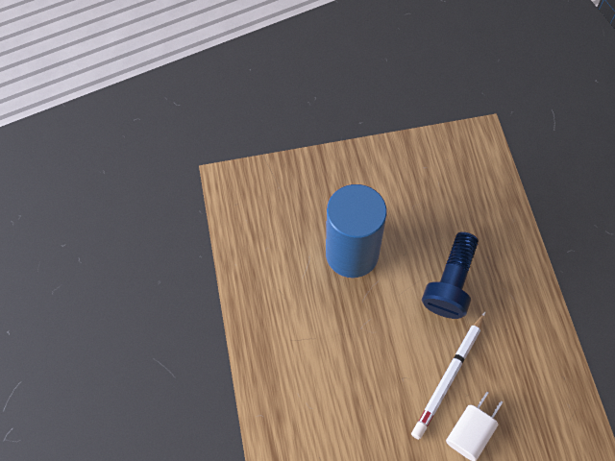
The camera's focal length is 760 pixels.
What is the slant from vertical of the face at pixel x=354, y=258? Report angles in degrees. 0 deg
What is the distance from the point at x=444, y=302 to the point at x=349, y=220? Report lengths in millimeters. 103 mm
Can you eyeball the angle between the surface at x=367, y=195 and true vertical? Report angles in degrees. 90 deg
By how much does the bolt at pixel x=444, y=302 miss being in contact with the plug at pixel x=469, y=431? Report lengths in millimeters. 62 mm
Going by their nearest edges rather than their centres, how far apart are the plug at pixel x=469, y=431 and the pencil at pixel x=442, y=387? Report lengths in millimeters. 17 mm
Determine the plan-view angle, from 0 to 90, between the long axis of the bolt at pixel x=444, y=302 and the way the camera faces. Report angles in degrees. 23 deg
